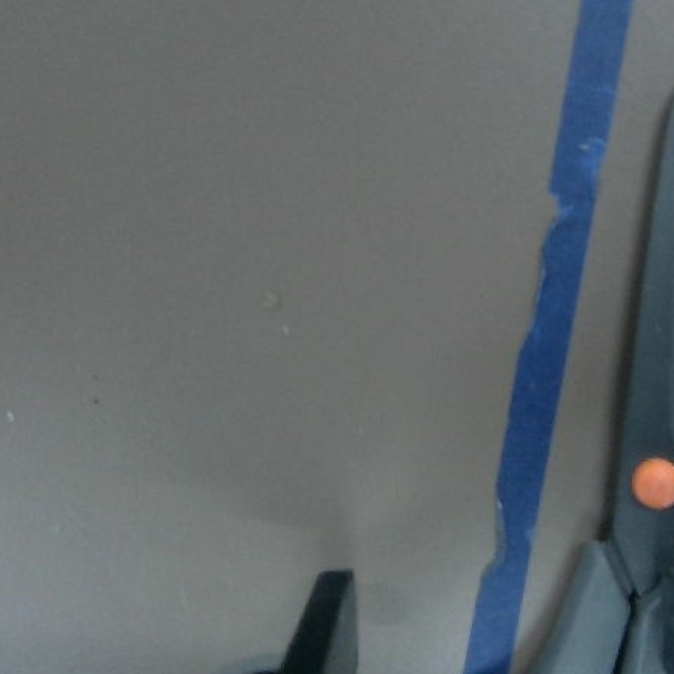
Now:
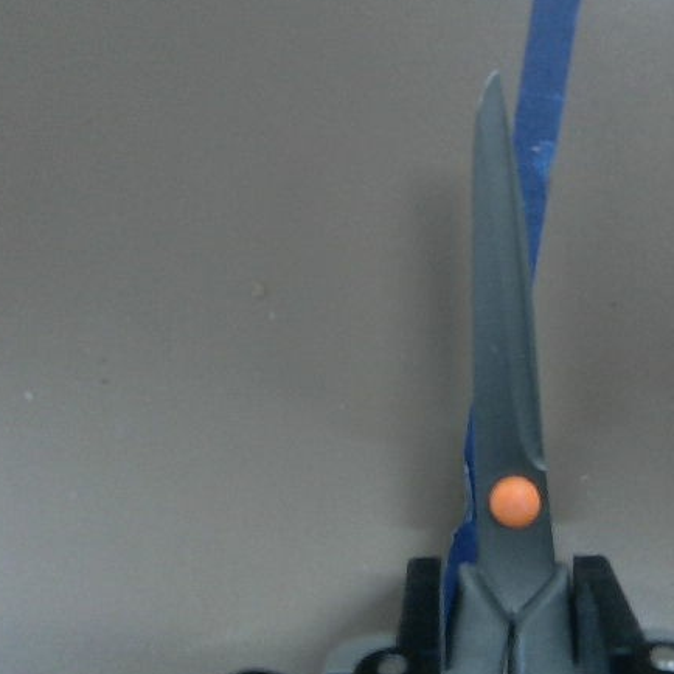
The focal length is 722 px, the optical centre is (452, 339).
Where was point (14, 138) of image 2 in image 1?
[3, 127]
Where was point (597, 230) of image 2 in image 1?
[651, 238]
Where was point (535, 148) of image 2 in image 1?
[582, 146]
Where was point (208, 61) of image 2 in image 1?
[222, 44]
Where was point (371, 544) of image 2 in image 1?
[392, 588]
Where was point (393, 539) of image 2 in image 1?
[417, 583]
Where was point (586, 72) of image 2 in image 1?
[641, 62]
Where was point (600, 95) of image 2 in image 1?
[656, 88]
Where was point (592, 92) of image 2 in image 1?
[648, 84]
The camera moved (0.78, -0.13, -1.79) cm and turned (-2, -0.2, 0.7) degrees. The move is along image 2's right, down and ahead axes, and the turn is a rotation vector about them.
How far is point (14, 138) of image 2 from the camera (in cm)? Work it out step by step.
Same point in image 1: (3, 127)
Lens distortion: small
With the camera's turn undone = (3, 127) rotated by (2, 0.2, -0.7) degrees = (-1, 105)
Disparity in y = 105 - 138 = -33 px
Pixels from centre = 105 - 339 = -234 px
Depth = (focal length · move down - pixels from centre · move ahead) / disparity = (722 · (-0.13) - (-234) · (-1.79)) / (-33) = (-93.86 - 418.86) / (-33) = -512.72 / (-33) = 15.5 cm
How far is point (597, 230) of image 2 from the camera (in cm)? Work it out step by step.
Same point in image 1: (651, 238)
Lens distortion: small
With the camera's turn undone = (651, 238) rotated by (2, 0.2, -0.7) degrees = (653, 210)
Disparity in x = 653 - 597 = 56 px
Pixels from centre = 653 - 452 = 201 px
Depth = (focal length · move right - pixels from centre · move ahead) / disparity = (722 · 0.78 - 201 · (-1.79)) / 56 = (563.16 - (-359.79)) / 56 = 922.95 / 56 = 16.5 cm
